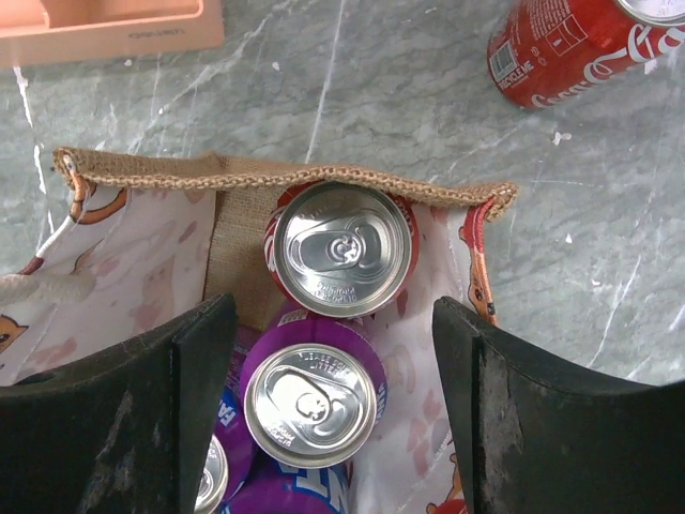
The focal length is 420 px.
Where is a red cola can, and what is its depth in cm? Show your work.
Location: (340, 241)
Edge pixels: (266, 235), (415, 265)
Size in the image = sqrt((415 - 266)^2 + (265 - 235)^2) = 152 px
Real size ≈ 6.0 cm
Distance = focal length * real size / size in the image = 420 * 6.0 / 152 = 16.6 cm
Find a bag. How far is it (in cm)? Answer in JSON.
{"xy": [161, 235], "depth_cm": 20.4}
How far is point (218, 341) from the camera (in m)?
0.130
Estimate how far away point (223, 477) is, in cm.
17.2
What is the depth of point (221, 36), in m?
0.257
